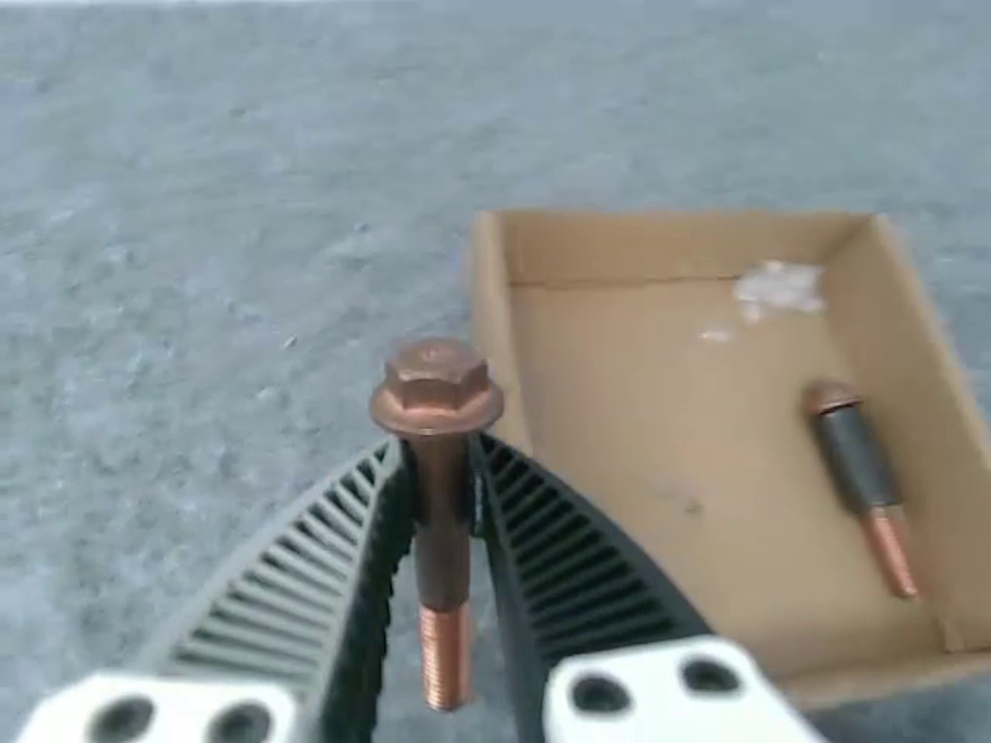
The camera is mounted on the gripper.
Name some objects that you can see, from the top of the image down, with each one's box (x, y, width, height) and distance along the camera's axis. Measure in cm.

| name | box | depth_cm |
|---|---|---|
| cardboard box | [472, 211, 519, 496] | 25.8 |
| clear plastic scrap | [734, 260, 91, 64] | 27.6 |

